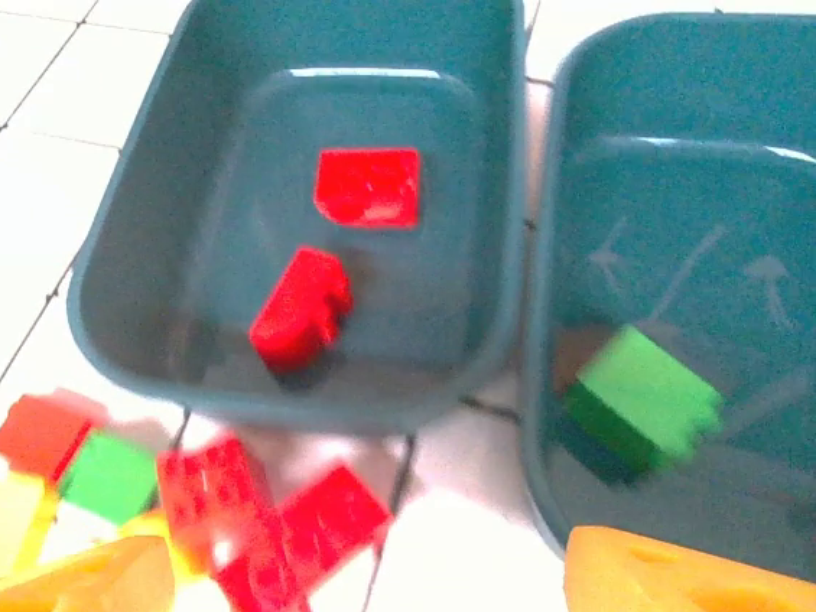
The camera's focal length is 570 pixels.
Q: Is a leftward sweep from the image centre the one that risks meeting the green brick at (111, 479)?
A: Yes.
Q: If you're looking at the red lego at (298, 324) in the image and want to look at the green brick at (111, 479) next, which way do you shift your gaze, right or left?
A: Left.
